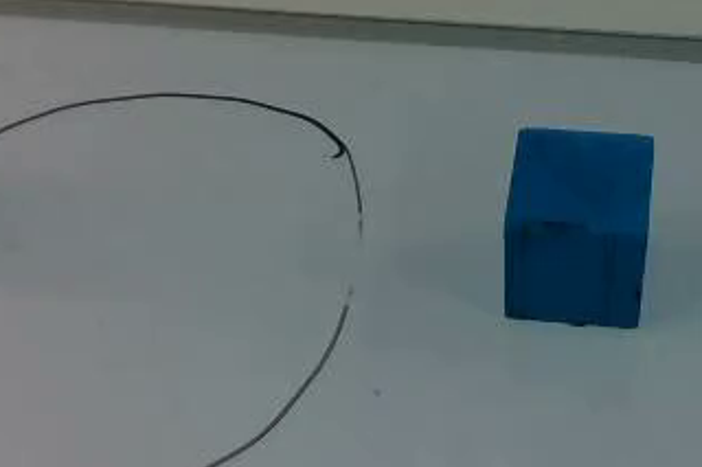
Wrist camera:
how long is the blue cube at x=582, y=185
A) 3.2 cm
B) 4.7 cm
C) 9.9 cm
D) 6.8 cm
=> D
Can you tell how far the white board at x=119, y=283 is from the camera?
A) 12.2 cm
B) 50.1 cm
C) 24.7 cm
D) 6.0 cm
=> B
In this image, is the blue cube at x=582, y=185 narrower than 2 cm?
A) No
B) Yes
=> A
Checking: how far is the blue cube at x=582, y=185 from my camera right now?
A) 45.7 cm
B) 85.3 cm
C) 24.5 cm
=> A
